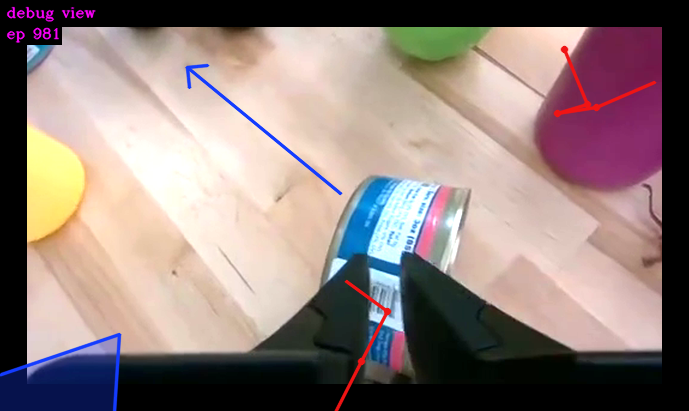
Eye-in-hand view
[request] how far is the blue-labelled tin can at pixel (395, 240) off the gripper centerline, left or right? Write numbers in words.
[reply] Four millimetres right
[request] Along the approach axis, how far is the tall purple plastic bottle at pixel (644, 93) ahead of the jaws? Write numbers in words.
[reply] Fifty-eight millimetres
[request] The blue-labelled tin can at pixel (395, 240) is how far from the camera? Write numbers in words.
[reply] One hundred forty-one millimetres
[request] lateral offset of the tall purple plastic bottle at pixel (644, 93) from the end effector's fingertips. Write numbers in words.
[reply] One hundred millimetres right
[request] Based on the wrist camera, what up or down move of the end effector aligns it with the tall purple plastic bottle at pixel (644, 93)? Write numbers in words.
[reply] Forty-five millimetres up
